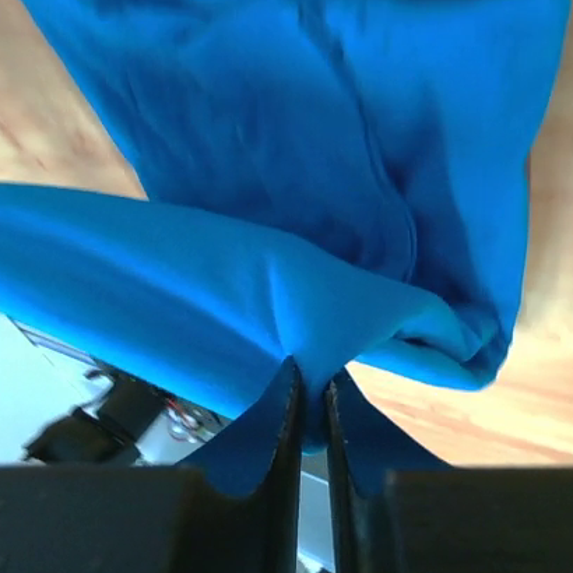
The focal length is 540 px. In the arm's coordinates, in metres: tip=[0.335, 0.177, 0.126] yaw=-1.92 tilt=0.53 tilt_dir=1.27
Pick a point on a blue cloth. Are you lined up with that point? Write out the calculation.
Blue cloth: pixel (323, 120)
Going straight down, the gripper lands at: (452, 164)
Gap right in the image ≈ -0.056 m
Gap up in the image ≈ -0.001 m
Image right, in the arm's axes = (cos(yaw), sin(yaw)) = (cos(-1.92), sin(-1.92)) = (-0.342, -0.940)
Image up, in the arm's axes = (-sin(yaw), cos(yaw)) = (0.940, -0.342)
Move = gap right · image right + gap up · image up = -0.056 · (-0.342, -0.940) + (-0.001) · (0.940, -0.342) = (0.018, 0.053) m
Target = tip + move = (0.335, 0.177) + (0.018, 0.053) = (0.353, 0.230) m
Length of the move = √(0.018² + 0.053²) = 0.056 m
Lined up (within 0.02 m)? 0.056 ≥ 0.02, so no
